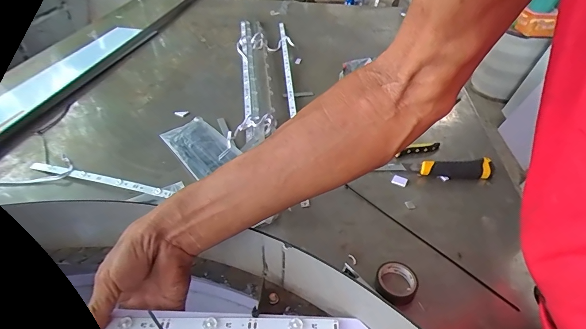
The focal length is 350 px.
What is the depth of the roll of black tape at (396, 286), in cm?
45.6
